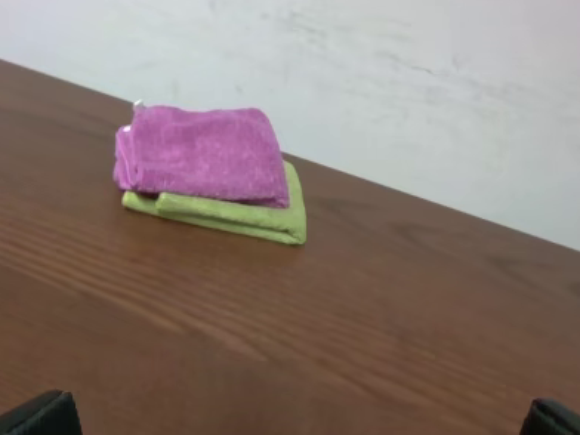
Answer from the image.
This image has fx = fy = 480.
Would you need to subtract from the purple cloth at pixel (190, 153)'s x-coordinate to reach the centre's x?
=> no
If the purple cloth at pixel (190, 153) were shoved to the right across the picture, would it head toward the edge or the middle?
=> the middle
